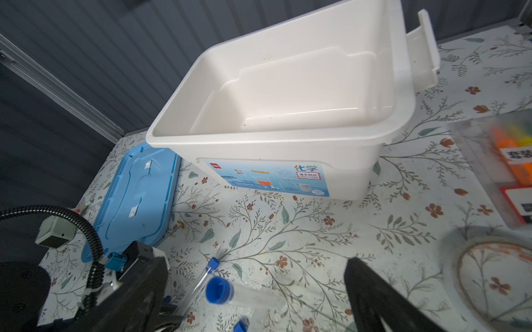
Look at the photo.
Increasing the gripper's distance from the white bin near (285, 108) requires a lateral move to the left.
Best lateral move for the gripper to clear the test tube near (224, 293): right.
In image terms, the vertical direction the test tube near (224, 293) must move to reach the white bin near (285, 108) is up.
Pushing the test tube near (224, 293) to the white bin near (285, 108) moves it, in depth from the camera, farther
